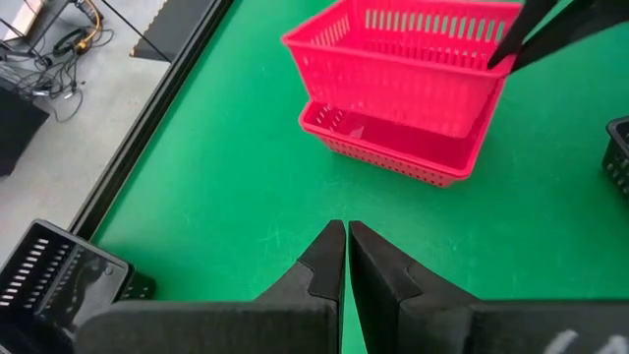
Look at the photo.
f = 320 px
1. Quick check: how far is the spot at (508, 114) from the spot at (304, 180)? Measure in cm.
21.6cm.
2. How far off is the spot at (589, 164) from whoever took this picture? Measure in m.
0.273m.
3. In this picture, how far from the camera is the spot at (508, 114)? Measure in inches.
12.3in.
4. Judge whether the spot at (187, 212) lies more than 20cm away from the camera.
Yep.
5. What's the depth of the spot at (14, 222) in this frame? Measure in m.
1.670m.
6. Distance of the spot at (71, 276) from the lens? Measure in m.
0.371m.
